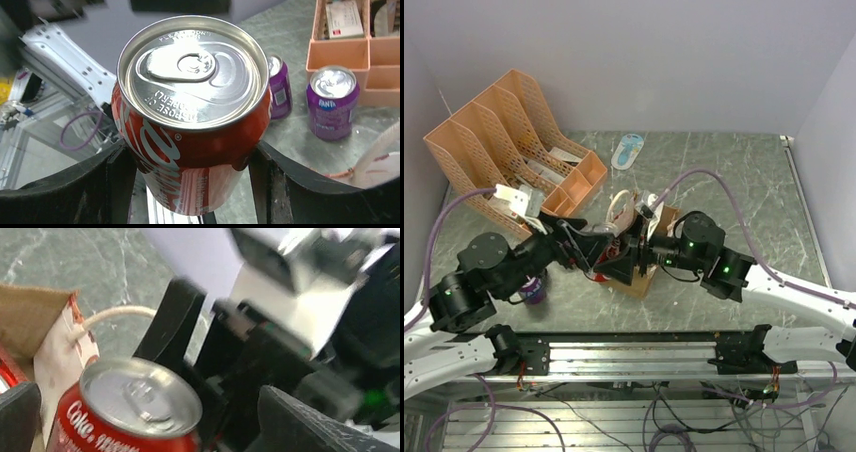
> how far ahead of the gripper tips is the canvas bag near <24, 315> along its axis
In millimetres, please.
238 mm
> The canvas bag near <24, 315> is to the right of the end effector, true? Yes or no?
No
